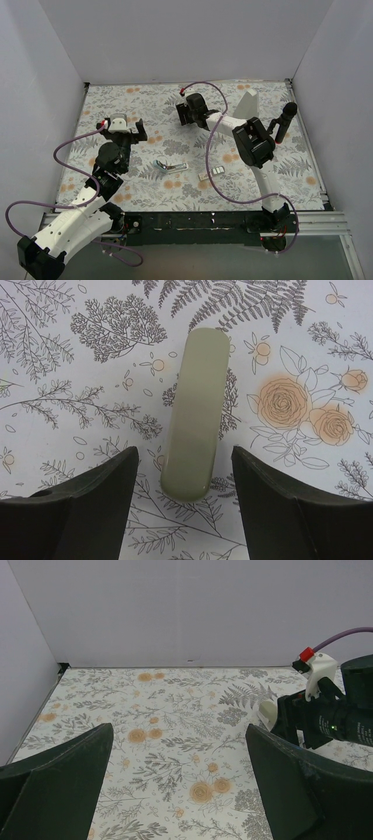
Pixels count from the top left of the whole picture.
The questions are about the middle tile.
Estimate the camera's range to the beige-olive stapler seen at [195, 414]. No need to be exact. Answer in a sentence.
From where the picture was taken, the beige-olive stapler seen at [195, 414] is about 13 cm away.

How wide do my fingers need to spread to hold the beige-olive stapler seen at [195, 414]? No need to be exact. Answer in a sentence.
The width across the beige-olive stapler seen at [195, 414] works out to 3 cm.

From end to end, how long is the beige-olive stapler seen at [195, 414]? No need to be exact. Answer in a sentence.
The true length of the beige-olive stapler seen at [195, 414], not its pixel size, is 10 cm.

